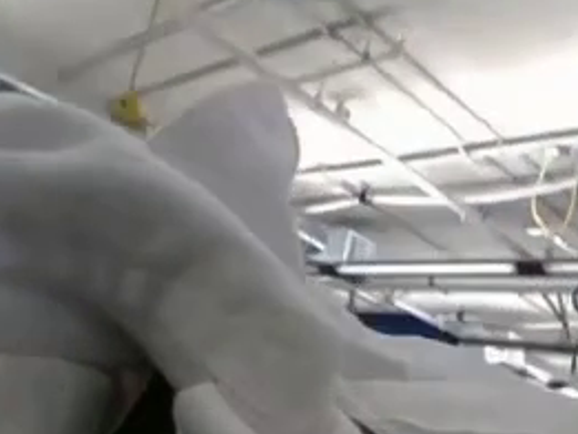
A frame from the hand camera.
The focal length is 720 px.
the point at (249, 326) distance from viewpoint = 8.7 centimeters
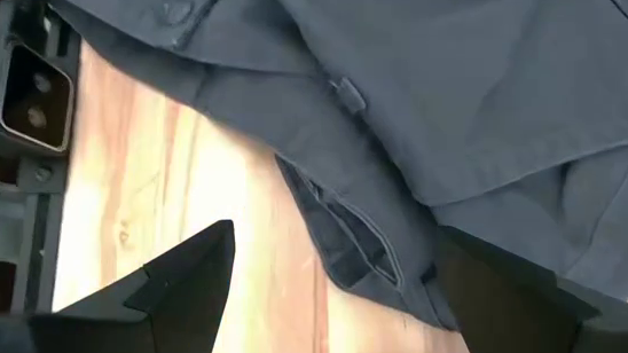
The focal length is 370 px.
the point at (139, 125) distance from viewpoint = 19.6 centimeters
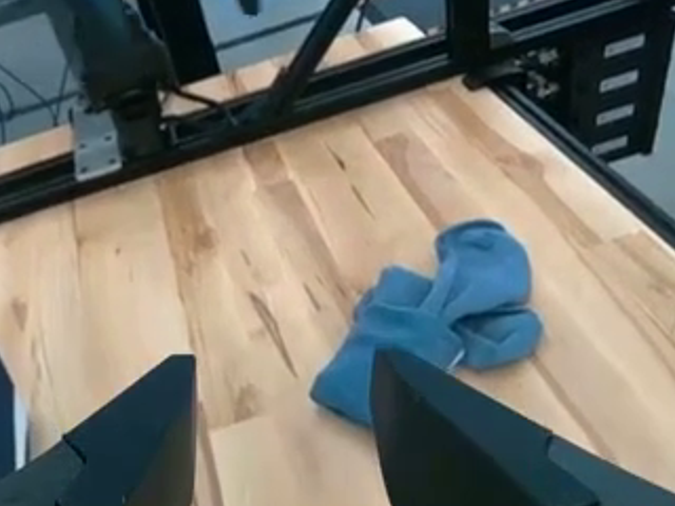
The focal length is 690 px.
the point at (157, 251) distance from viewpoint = 63.4 centimeters
